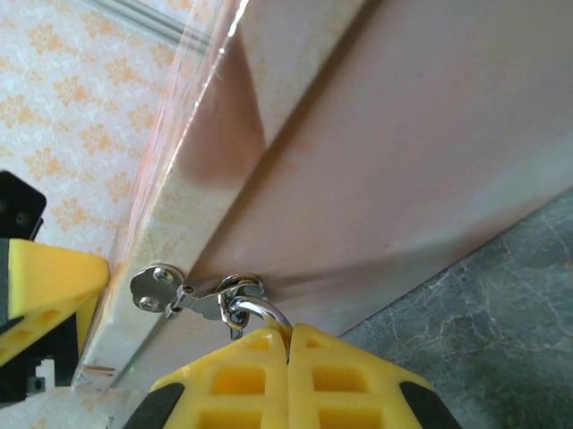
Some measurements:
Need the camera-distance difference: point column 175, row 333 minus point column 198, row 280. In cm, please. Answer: 3.2 centimeters
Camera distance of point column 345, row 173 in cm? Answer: 7.0 centimeters
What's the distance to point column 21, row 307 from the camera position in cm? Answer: 13.5 centimeters
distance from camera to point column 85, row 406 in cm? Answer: 58.7 centimeters
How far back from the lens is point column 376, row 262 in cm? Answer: 9.8 centimeters
